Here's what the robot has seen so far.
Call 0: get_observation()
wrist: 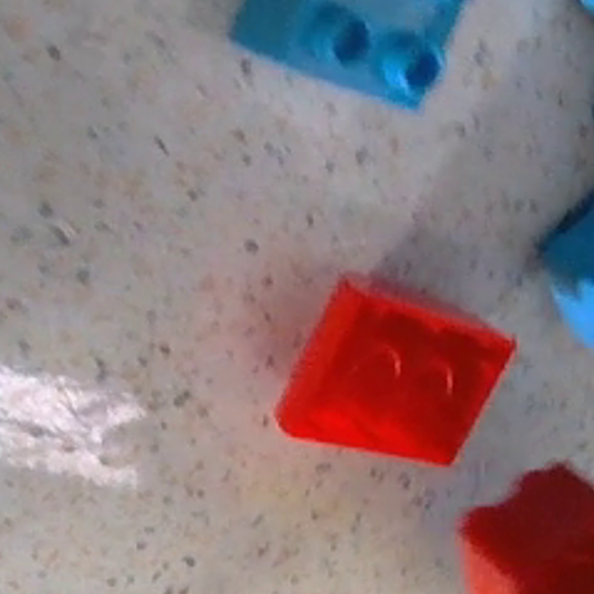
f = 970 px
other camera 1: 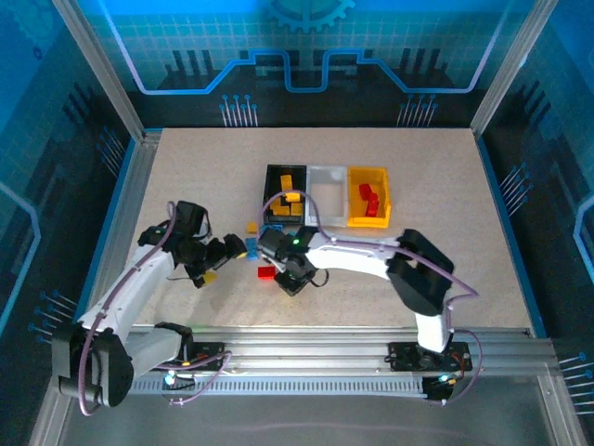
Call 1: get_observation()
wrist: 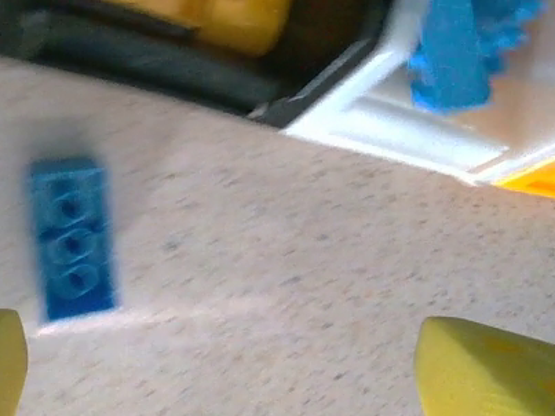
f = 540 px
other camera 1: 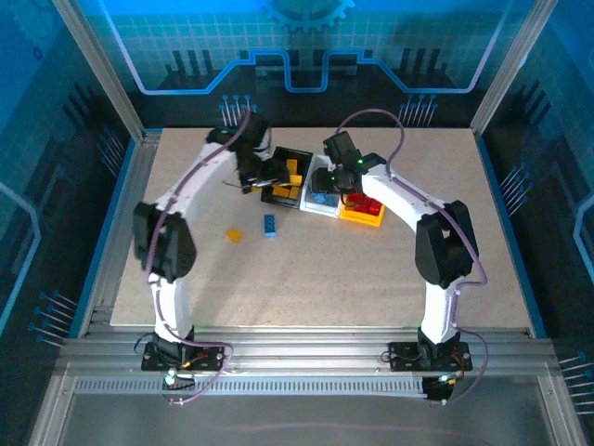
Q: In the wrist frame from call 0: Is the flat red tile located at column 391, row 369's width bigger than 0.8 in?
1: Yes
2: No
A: 1
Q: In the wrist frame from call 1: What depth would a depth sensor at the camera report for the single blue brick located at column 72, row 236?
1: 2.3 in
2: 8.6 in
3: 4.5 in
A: 2
